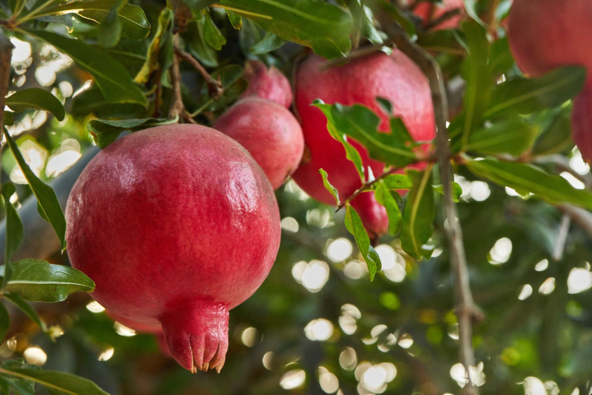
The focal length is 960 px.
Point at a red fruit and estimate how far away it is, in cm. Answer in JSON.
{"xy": [174, 233], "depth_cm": 38.8}
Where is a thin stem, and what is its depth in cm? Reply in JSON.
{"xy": [208, 79], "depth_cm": 47.7}
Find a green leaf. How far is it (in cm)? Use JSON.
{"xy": [475, 77], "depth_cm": 40.1}
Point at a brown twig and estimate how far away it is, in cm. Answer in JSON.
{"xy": [176, 86], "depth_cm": 46.3}
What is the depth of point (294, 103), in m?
0.53
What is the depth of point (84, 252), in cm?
40.2
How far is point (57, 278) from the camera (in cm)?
39.8
